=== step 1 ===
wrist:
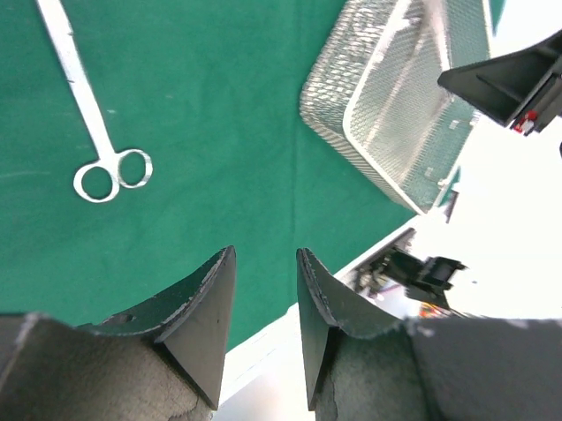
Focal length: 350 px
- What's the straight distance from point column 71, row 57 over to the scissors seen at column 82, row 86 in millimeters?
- 17 millimeters
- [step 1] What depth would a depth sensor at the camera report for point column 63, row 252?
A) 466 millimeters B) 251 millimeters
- B)
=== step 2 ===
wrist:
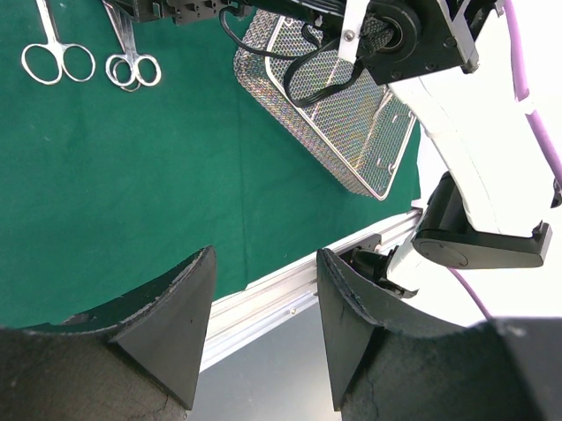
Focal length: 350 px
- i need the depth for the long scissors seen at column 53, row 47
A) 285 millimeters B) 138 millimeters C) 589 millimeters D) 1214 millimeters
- A)
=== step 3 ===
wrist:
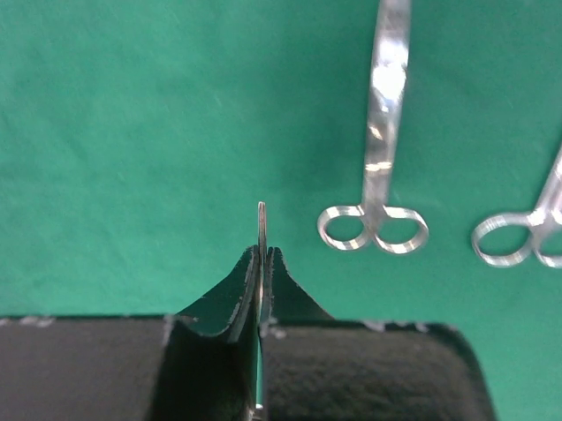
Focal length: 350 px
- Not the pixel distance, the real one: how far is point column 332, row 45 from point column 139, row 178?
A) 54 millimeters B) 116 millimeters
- B)
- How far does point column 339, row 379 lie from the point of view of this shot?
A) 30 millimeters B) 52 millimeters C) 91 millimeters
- A)
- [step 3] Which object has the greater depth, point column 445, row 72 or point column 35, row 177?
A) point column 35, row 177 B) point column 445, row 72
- A)
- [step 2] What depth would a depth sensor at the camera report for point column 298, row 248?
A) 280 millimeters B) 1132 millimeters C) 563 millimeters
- C)
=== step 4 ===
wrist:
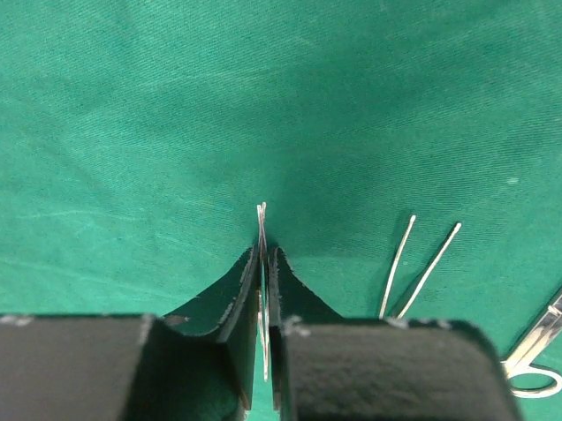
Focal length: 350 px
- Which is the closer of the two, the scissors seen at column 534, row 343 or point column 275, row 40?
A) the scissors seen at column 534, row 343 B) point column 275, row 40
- B)
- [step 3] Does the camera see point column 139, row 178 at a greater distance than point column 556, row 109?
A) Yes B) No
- A)
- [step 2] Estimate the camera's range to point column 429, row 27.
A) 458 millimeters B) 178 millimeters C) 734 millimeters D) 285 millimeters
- B)
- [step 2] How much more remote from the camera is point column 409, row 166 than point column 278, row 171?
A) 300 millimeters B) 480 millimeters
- A)
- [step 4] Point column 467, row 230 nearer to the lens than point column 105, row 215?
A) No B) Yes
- B)
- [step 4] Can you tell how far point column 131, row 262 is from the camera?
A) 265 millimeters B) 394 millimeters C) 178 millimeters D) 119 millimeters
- C)
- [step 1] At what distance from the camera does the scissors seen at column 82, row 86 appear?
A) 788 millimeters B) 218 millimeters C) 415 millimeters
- B)
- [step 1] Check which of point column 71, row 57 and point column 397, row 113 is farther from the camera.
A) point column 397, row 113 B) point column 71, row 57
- A)
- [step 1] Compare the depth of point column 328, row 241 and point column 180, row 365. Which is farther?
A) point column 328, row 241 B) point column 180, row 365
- A)
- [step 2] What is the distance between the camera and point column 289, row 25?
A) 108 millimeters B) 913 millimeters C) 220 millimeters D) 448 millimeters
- D)
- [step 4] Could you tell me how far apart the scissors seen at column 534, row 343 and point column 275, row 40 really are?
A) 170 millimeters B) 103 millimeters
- A)
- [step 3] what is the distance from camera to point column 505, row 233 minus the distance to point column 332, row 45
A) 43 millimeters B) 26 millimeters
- A)
